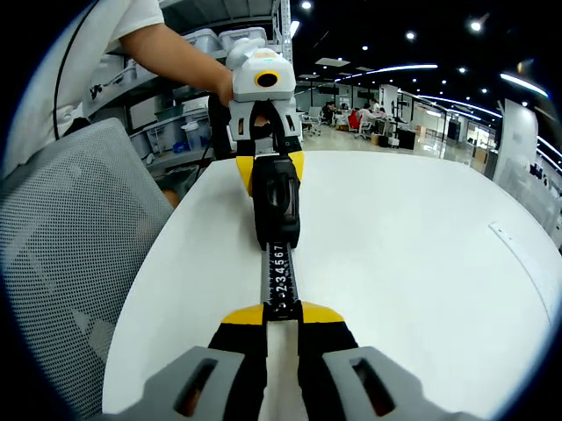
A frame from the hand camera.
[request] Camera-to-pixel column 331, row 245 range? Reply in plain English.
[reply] It's about 197mm away.
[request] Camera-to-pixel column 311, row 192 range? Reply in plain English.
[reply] It's about 304mm away.
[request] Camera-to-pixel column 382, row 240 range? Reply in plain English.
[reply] It's about 197mm away.
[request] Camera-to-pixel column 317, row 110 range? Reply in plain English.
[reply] It's about 4697mm away.
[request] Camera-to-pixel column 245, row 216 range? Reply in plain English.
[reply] It's about 254mm away.
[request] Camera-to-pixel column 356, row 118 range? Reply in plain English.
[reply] It's about 4497mm away.
